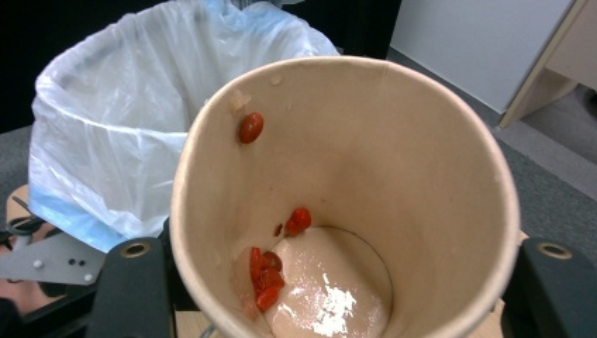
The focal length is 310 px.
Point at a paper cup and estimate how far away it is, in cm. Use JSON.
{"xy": [345, 196], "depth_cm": 15.7}
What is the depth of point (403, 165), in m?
0.11
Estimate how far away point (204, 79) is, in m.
0.35
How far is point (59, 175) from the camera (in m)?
0.21
